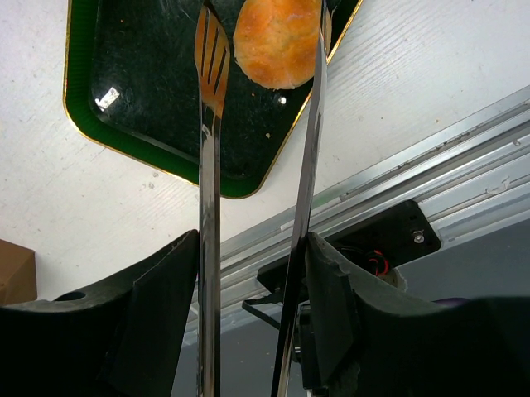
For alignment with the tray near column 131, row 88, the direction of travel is left.
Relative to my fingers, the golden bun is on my right.
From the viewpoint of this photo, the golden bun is 20.3 cm away.
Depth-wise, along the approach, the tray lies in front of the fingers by 16.8 cm.
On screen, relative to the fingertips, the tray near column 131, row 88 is higher.
